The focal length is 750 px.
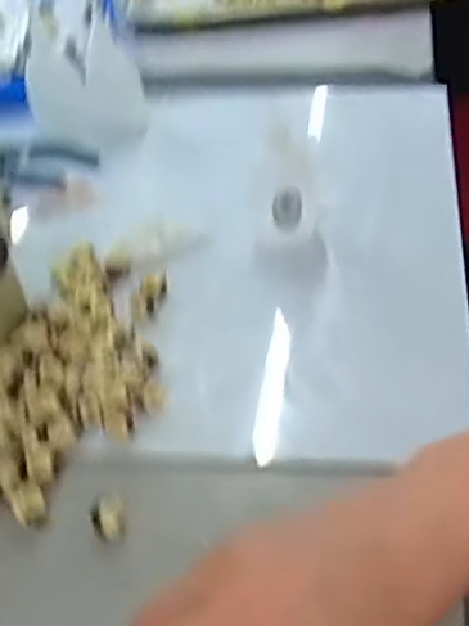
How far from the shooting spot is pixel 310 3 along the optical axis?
0.805m

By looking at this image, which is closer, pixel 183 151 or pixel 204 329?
pixel 204 329

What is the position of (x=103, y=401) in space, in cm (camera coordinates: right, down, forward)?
(-6.8, 4.8, 40.0)

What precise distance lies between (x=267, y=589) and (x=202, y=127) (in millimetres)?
460

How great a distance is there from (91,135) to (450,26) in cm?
76.8

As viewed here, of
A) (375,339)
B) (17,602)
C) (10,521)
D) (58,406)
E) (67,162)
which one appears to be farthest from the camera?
(67,162)

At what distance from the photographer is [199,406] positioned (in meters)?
0.404

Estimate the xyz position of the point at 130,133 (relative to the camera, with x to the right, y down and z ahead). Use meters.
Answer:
(-0.083, -0.143, 0.637)

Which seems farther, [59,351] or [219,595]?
[59,351]

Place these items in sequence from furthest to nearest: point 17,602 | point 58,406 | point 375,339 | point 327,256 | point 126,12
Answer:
point 126,12 → point 327,256 → point 375,339 → point 58,406 → point 17,602

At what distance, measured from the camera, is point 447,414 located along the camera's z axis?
38.7cm

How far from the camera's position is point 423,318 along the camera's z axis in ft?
1.466

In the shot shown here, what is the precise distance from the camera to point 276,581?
0.239m

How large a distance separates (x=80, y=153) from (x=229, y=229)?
0.164 meters

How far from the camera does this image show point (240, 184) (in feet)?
1.906

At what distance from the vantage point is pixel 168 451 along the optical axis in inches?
15.00

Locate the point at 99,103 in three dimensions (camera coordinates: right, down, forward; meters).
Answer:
(-0.108, -0.169, 0.646)

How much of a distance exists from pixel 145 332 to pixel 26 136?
0.876 ft

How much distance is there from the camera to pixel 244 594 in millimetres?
240

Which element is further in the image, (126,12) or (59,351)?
(126,12)

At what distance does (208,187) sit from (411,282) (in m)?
0.191

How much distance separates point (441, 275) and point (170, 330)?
0.172 m

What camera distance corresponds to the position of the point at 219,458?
37.5 centimetres
